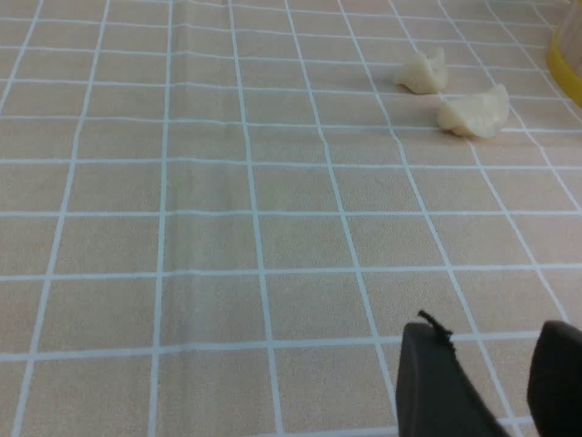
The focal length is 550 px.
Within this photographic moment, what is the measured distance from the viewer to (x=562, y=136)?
0.378 metres

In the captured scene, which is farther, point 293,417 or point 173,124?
point 173,124

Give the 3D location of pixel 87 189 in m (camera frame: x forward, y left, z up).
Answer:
(0.284, 0.106, 0.015)

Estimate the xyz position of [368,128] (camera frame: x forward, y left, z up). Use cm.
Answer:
(35.6, -5.0, 5.8)

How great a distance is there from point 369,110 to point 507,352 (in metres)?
0.186

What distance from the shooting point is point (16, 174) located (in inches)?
11.19

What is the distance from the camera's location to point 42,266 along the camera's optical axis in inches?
9.69

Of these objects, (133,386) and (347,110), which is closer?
(133,386)

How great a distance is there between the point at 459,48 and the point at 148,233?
0.311 meters

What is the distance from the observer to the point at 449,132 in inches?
14.38

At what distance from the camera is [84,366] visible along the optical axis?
21.6 centimetres

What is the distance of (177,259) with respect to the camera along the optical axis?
25.9cm

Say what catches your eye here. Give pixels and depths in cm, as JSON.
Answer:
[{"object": "white dumplings", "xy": [422, 73], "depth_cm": 39.3}]

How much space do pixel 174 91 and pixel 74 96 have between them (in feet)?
0.201

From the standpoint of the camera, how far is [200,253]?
0.865ft

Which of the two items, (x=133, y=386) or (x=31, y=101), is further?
(x=31, y=101)

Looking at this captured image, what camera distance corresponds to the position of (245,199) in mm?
294

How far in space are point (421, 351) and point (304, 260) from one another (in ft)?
0.555
